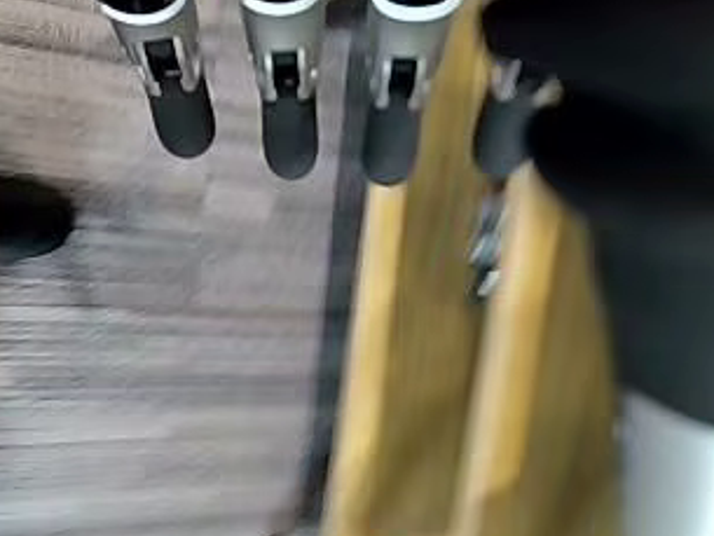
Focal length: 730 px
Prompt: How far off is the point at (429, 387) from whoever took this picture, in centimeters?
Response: roughly 69.0cm

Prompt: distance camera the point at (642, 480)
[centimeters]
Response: roughly 12.8cm

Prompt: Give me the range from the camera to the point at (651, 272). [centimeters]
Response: roughly 9.9cm

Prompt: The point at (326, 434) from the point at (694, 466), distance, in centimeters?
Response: roughly 67.5cm

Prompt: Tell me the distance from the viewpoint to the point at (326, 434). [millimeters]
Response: roughly 771mm

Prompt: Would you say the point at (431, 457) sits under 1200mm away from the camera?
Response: yes

